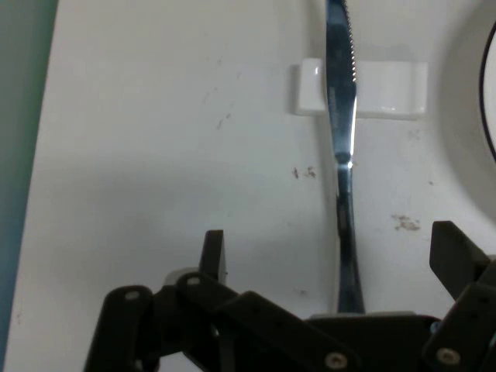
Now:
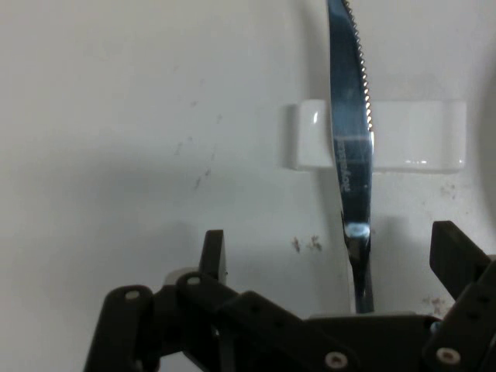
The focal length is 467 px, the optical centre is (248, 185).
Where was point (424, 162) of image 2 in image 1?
[394, 109]
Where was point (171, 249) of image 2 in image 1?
[197, 175]
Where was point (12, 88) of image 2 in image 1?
[73, 46]
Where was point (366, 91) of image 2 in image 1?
[352, 52]
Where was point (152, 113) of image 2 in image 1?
[185, 69]
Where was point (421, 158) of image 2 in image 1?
[392, 106]
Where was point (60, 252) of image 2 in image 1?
[108, 176]
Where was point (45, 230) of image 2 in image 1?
[97, 159]
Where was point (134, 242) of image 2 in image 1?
[167, 169]
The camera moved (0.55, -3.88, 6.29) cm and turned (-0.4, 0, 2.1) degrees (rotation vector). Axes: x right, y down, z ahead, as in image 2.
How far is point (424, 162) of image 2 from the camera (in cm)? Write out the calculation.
Match in image 1: (394, 109)
Lens distortion: small
Without the rotation = (394, 109) rotated by (0.4, 0, -2.1) degrees = (391, 100)
Shift in y = 100 − 162 = -62 px
Pixels from centre = 100 − 185 = -85 px
Depth = (focal length × move down − pixels from centre × move ahead) / shift = (467 × (-3.88) − (-85) × 6.29) / (-62) = (-1811.96 − (-534.65)) / (-62) = -1277.31 / (-62) = 20.6 cm
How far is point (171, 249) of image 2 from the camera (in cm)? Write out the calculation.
Match in image 1: (197, 175)
Lens distortion: small
Without the rotation = (197, 175) rotated by (0.4, 0, -2.1) degrees = (197, 174)
Shift in y = 174 − 249 = -75 px
Pixels from centre = 174 − 185 = -11 px
Depth = (focal length × move down − pixels from centre × move ahead) / shift = (467 × (-3.88) − (-11) × 6.29) / (-75) = (-1811.96 − (-69.19)) / (-75) = -1742.77 / (-75) = 23.2 cm
